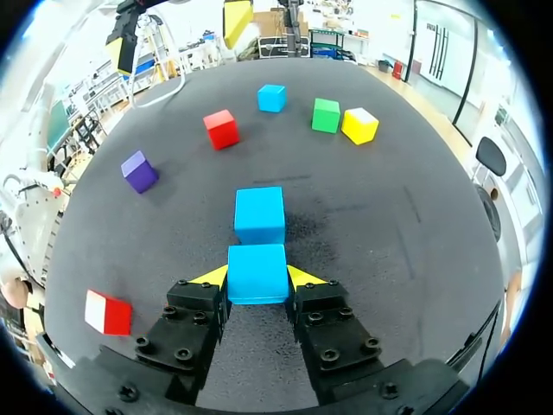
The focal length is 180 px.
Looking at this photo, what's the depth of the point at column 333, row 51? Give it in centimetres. 244.8 cm or so.
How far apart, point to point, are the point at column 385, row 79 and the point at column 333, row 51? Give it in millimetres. 1131 mm or so.
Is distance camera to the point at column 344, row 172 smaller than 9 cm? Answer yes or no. no
